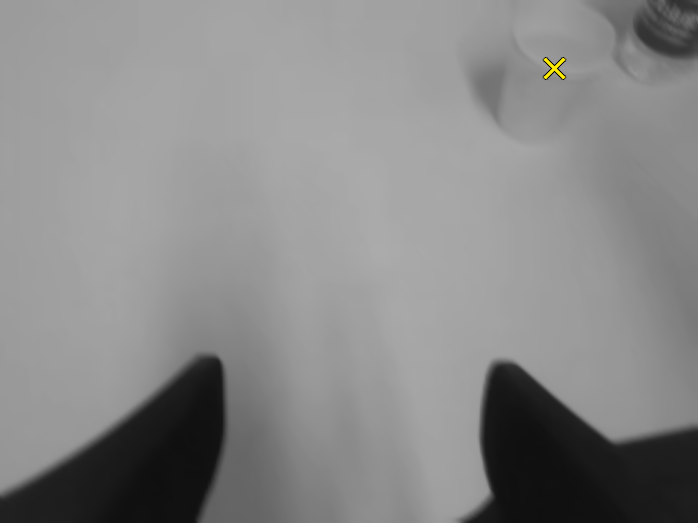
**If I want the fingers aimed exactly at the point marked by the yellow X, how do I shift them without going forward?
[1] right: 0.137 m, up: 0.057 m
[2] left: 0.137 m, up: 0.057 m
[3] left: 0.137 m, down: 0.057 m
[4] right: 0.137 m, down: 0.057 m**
[1]

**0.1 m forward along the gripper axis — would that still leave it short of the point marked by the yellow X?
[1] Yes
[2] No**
[1]

